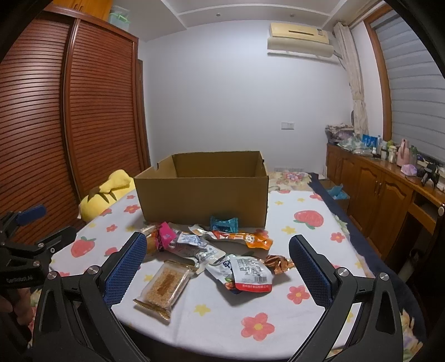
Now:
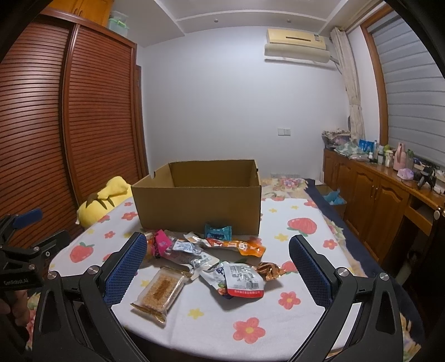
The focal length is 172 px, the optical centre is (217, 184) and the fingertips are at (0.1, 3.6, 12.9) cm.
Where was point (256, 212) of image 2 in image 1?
[263, 203]
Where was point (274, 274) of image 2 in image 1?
[283, 267]
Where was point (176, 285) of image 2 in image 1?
[181, 279]
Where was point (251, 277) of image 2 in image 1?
[259, 270]
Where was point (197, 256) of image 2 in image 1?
[203, 249]
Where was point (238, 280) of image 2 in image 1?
[246, 274]
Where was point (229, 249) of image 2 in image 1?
[235, 241]
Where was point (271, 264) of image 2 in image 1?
[280, 257]
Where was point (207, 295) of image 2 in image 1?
[213, 290]
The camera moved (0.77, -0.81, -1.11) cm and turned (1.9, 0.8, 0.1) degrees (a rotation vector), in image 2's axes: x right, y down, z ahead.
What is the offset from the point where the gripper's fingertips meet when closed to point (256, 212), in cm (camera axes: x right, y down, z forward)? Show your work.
In image 1: (263, 203)
Lens distortion: small
Without the rotation = (263, 203) rotated by (-1.9, -0.8, -0.1) degrees = (261, 209)
Disparity in x = 261 − 256 = 5 px, too small to triangulate
Estimated depth ≈ 35.5 cm
Right of the camera ≈ 8.2 cm
Down from the camera ≈ 5.9 cm
Offset = (right, down, depth) − fingertips = (8.2, 5.9, 35.5) − (0.1, 3.6, 12.9) = (8.1, 2.3, 22.6) cm
Between the fingers? no
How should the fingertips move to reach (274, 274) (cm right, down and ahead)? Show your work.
In image 1: (283, 267)
Lens distortion: too large to triangulate
Estimated depth ≈ 23.5 cm
Right of the camera ≈ 9.0 cm
Down from the camera ≈ 14.3 cm
Offset = (right, down, depth) − fingertips = (9.0, 14.3, 23.5) − (0.1, 3.6, 12.9) = (8.9, 10.7, 10.6) cm
Between the fingers? no
